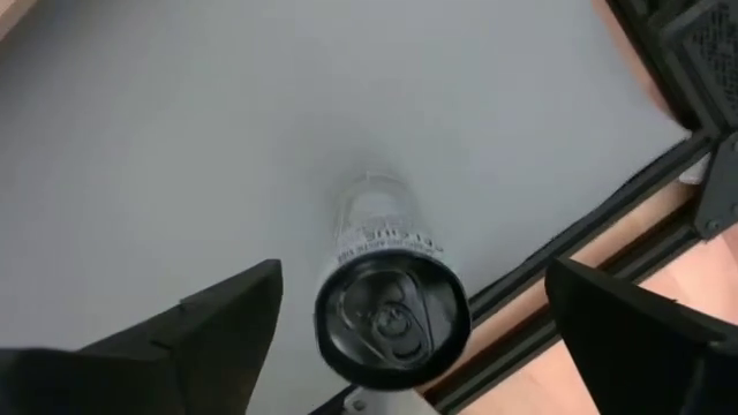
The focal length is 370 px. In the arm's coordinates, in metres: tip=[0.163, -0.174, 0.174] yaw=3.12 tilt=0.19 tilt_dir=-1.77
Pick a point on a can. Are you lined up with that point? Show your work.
Can: at (393, 321)
Where the gripper would land: (400, 260)
Error right in the image ~ -0.003 m
Error up in the image ~ -0.020 m
Image right, in the arm's axes = (cos(yaw), sin(yaw)) = (cos(3.12), sin(3.12)) = (-1.000, 0.022)
Image up, in the arm's axes = (-sin(yaw), cos(yaw)) = (-0.022, -1.000)
Move = error right * image right + error up * image up = -0.003 * (-1.000, 0.022) + (-0.020) * (-0.022, -1.000) = (0.003, 0.020) m
Goal = tip + move = (0.163, -0.174) + (0.003, 0.020) = (0.166, -0.154) m
Length of the move = sqrt(0.003**2 + 0.020**2) = 0.02022 m
Lined up (within 0.02 m)? 0.02022 >= 0.02, so no
